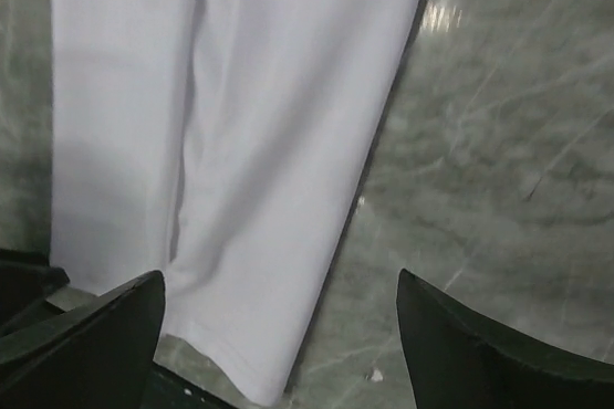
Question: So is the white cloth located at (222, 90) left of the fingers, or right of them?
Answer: Relative to my fingers, the white cloth located at (222, 90) is on my left.

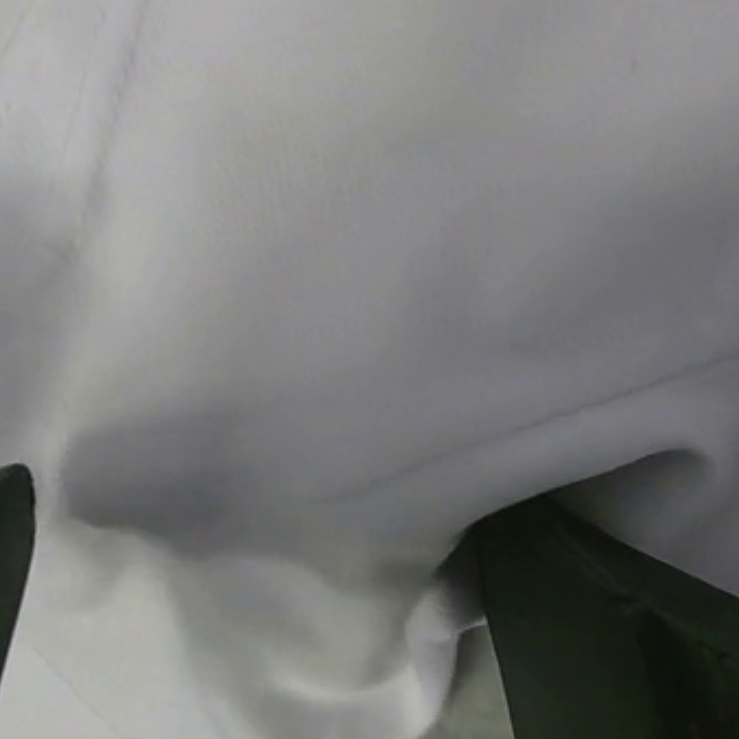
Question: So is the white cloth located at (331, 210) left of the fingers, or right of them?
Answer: Relative to my fingers, the white cloth located at (331, 210) is on my right.

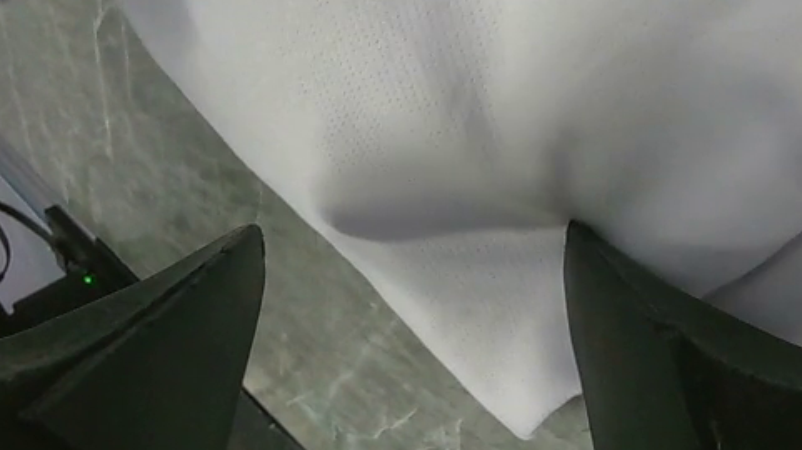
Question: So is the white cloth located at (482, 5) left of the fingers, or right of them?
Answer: Relative to my fingers, the white cloth located at (482, 5) is on my right.

